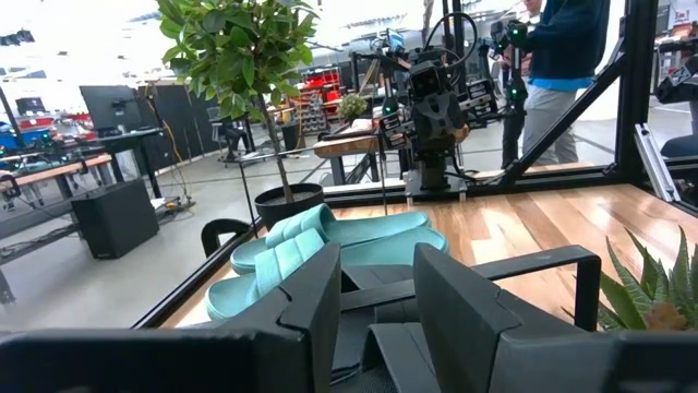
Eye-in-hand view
Operator: Find the real distance, not the image one, between the spot at pixel (502, 283) and the spot at pixel (207, 48).
(A) 74 centimetres
(B) 19 centimetres
(C) 29 centimetres
(D) 47 centimetres
Robot: D
Operator: What's the range from the camera to the spot at pixel (180, 133)?
(A) 466 centimetres
(B) 325 centimetres
Robot: A
Operator: What's the straight distance from the spot at pixel (163, 276) over to the spot at pixel (125, 115)?
(A) 75 centimetres
(B) 216 centimetres
(C) 127 centimetres
Robot: B
Operator: Please compare the spot at pixel (125, 115) and the spot at pixel (625, 147) and say which is nearer to the camera.
(A) the spot at pixel (625, 147)
(B) the spot at pixel (125, 115)
Robot: A
Operator: Would the spot at pixel (502, 283) be farther from the viewpoint than the spot at pixel (163, 276)?
(A) Yes
(B) No
Robot: B
Operator: How far off is the spot at pixel (96, 157) from whoever took this picture?
(A) 705 centimetres
(B) 1453 centimetres
(C) 2992 centimetres
(D) 343 centimetres
Robot: D
Operator: Find the distance between the spot at pixel (207, 48) and the camera.
(A) 96 centimetres
(B) 44 centimetres
Robot: B
Operator: how far is the spot at pixel (96, 157) from the spot at pixel (625, 147) in real life
(A) 205 centimetres
(B) 1645 centimetres
(C) 821 centimetres
(D) 410 centimetres
Robot: D
